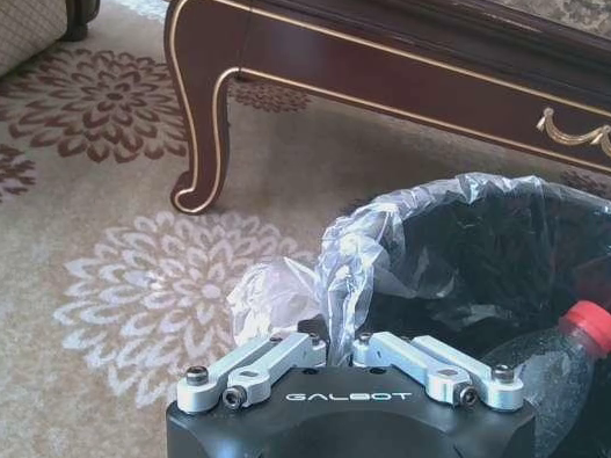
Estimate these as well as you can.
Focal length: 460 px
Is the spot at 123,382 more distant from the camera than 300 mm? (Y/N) Y
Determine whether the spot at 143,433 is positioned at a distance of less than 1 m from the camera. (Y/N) Y
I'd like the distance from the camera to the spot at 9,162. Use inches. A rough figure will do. It's roughly 33 in from the lens.
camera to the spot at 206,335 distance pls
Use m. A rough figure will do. 0.68 m.
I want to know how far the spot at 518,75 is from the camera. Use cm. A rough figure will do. Its depth is about 67 cm.
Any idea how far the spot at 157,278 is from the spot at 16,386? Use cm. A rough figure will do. Around 24 cm.
